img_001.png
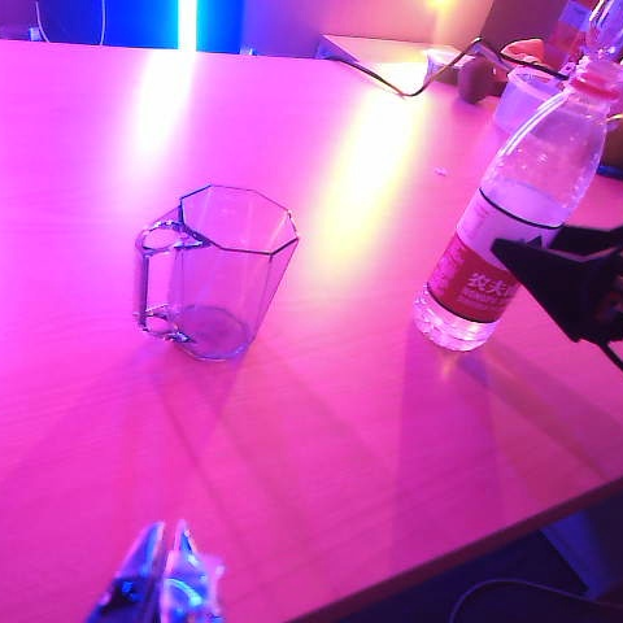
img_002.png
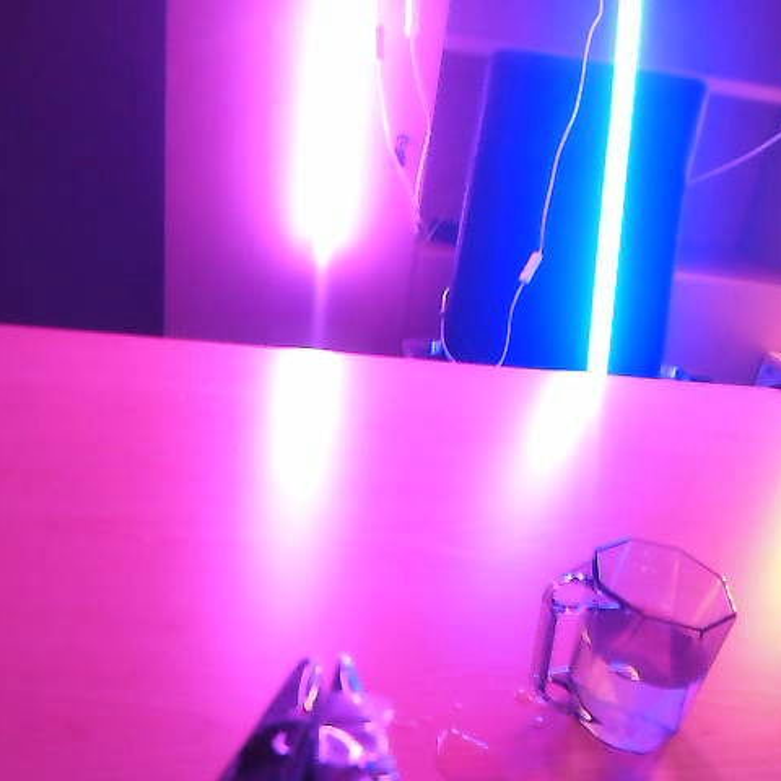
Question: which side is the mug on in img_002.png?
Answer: Right.

